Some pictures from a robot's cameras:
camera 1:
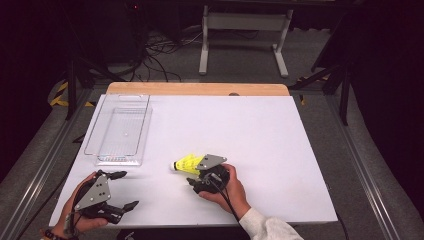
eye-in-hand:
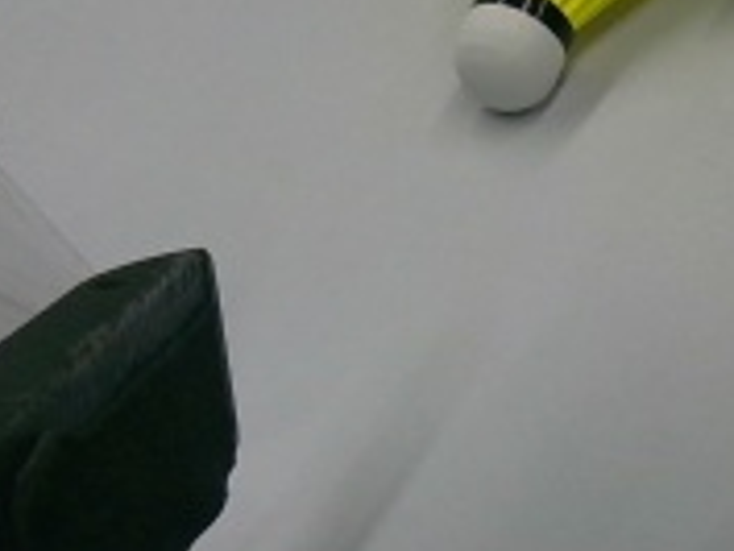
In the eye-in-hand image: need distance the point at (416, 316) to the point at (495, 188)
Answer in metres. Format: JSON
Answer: {"value_m": 0.041}
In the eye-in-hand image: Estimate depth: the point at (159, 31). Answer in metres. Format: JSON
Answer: {"value_m": 0.324}
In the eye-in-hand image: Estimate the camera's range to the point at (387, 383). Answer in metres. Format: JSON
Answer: {"value_m": 0.194}
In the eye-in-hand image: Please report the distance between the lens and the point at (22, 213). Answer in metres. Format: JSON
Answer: {"value_m": 0.158}
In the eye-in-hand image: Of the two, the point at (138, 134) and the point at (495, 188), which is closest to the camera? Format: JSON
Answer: {"value": "point at (495, 188)"}
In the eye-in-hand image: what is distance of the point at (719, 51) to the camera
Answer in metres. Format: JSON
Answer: {"value_m": 0.225}
